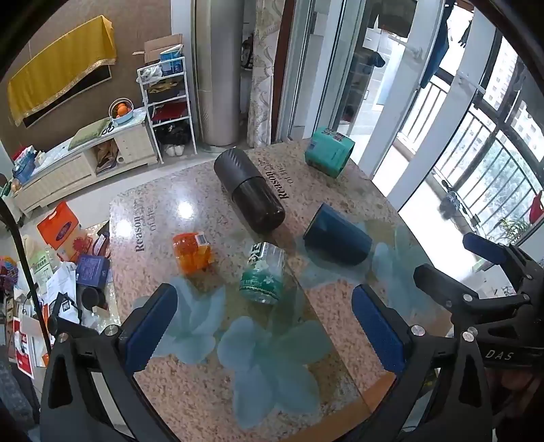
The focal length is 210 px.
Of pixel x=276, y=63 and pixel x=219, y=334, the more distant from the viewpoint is pixel x=276, y=63.
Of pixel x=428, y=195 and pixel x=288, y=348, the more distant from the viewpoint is pixel x=428, y=195.
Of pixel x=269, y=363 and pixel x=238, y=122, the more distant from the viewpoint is pixel x=238, y=122.
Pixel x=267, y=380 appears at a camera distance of 25.5 cm.
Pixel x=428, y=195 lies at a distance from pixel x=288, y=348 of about 216.0 cm.
